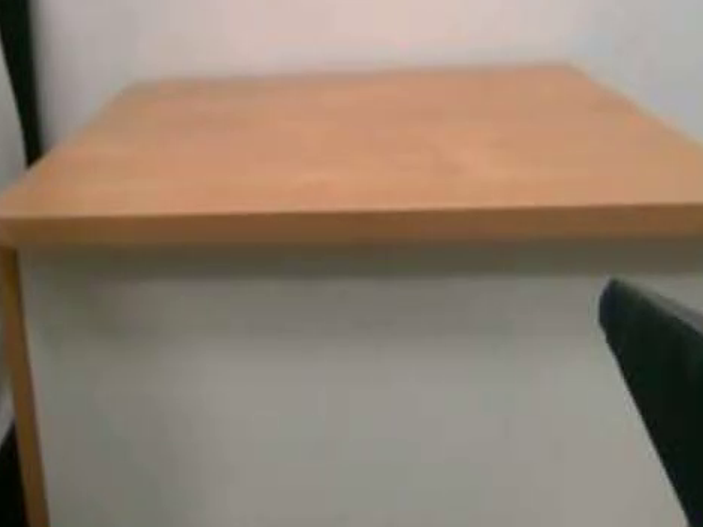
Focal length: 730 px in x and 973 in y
[INFO] table position in the image: (381, 150)
